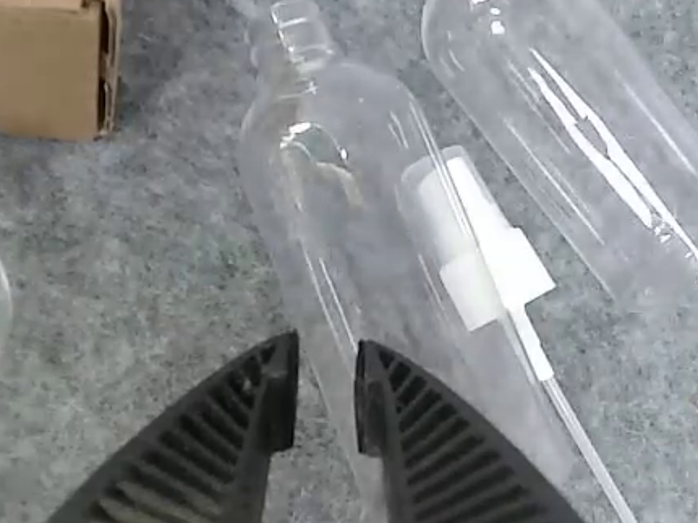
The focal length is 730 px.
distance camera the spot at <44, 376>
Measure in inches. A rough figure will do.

6in

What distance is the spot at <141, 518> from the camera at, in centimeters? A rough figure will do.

9cm

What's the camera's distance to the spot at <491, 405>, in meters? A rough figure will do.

0.16m

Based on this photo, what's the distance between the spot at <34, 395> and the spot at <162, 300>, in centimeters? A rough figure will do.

3cm

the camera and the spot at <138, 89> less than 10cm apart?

nope

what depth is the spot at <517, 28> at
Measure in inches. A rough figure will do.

8in

